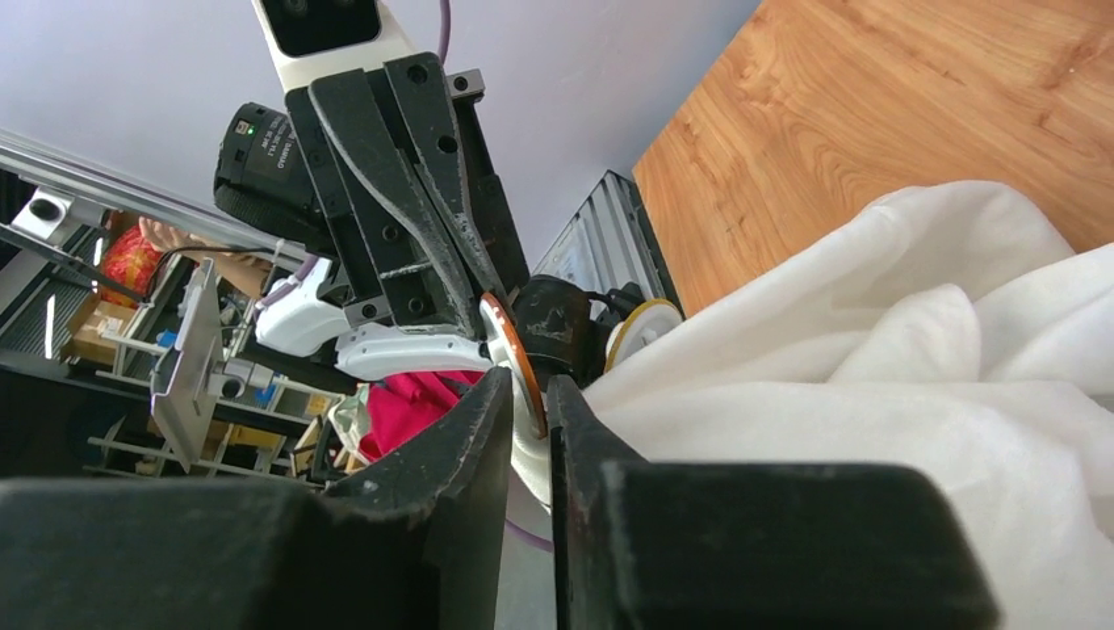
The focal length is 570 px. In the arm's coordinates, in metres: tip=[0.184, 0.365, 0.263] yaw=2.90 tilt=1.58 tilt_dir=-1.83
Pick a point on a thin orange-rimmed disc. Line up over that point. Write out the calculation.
Thin orange-rimmed disc: at (510, 344)
Spot straight below the gripper: (999, 549)
Gap right in the picture ≈ -0.006 m
Gap up in the picture ≈ 0.014 m
Picture right, in the arm's axes = (cos(yaw), sin(yaw)) = (cos(2.90), sin(2.90)) = (-0.971, 0.239)
Picture up, in the arm's axes = (-sin(yaw), cos(yaw)) = (-0.239, -0.971)
Move = gap right × picture right + gap up × picture up = -0.006 × (-0.971, 0.239) + 0.014 × (-0.239, -0.971) = (0.002, -0.015) m
New position = tip + move = (0.184, 0.365) + (0.002, -0.015) = (0.186, 0.350) m
Length of the move = √(0.002² + (-0.015)²) = 0.015 m
Lined up to begin with (within 0.02 m)? 0.015 < 0.02, so yes
